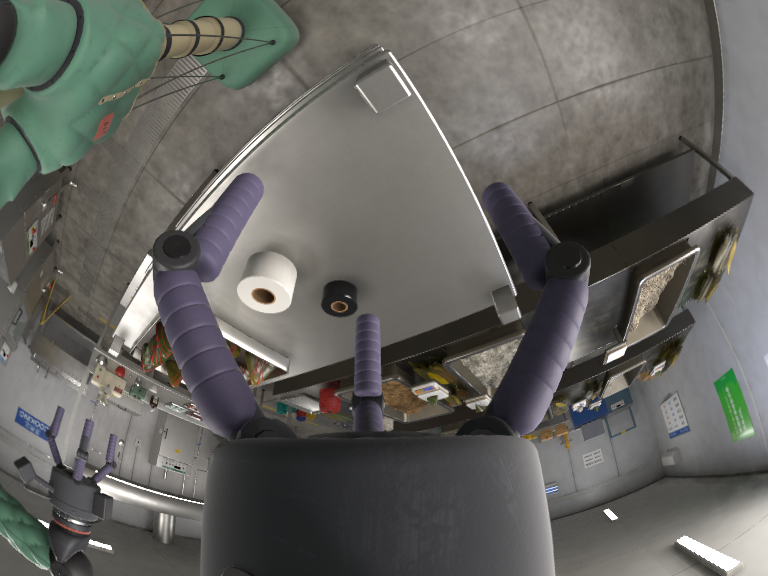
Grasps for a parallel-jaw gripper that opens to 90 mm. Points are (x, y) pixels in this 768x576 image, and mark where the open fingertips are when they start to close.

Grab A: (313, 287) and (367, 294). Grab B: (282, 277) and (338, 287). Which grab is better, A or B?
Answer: A

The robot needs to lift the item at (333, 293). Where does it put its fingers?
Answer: [[316, 292], [364, 296]]

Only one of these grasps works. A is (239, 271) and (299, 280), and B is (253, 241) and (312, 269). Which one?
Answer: A

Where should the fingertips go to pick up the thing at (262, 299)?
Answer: [[239, 270], [297, 288]]

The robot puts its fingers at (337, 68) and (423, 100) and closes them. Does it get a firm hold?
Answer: Yes

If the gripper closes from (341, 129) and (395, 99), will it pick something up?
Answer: No

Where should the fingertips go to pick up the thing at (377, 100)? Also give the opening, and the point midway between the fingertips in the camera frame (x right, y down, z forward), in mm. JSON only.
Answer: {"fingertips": [[354, 99], [410, 69]], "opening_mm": 58, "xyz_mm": [-2, -181, 214]}

